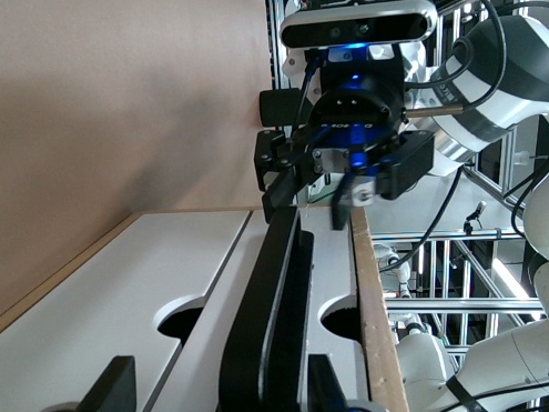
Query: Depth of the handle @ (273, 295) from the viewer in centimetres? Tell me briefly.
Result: It's roughly 17.4cm from the lens.
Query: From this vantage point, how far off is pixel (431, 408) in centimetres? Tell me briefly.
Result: 78.2cm or so.
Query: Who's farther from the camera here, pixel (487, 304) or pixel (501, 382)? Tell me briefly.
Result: The farther one is pixel (487, 304).
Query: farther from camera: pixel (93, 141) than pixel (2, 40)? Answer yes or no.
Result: Yes.
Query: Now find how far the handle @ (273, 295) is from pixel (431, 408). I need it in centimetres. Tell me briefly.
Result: approx 74.6cm
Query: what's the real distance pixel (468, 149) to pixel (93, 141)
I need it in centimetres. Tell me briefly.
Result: The distance is about 37.5cm.
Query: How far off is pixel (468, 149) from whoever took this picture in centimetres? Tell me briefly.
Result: Maybe 46.9cm.
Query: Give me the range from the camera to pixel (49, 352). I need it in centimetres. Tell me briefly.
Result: Approximately 20.6cm.
